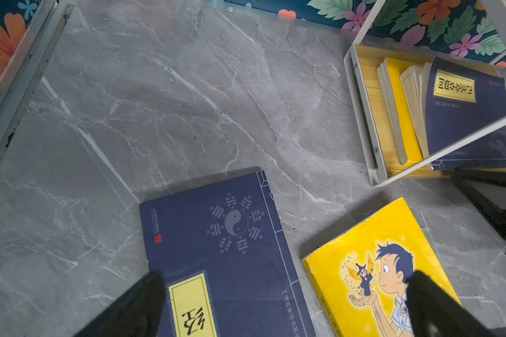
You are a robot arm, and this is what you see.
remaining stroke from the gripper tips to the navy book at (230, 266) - 10.5 centimetres
